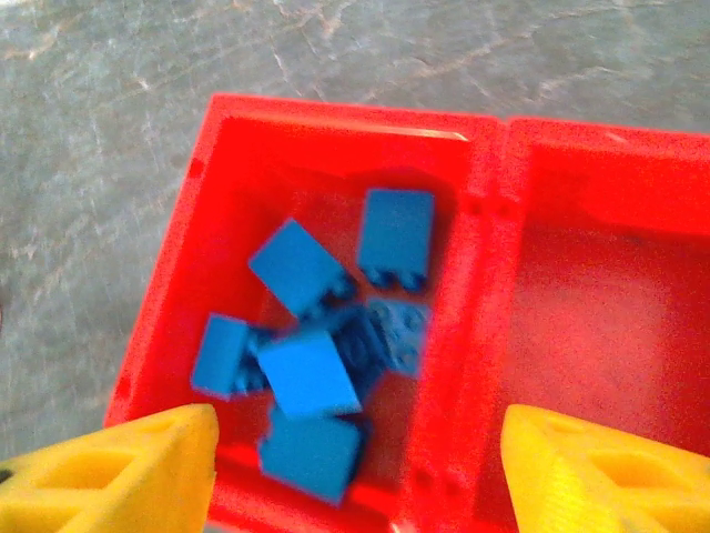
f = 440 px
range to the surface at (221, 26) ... 0.30 meters
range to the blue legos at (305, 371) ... 0.17 meters
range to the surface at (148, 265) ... 0.26 meters
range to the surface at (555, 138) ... 0.14 meters
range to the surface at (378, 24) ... 0.27 meters
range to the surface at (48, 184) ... 0.30 meters
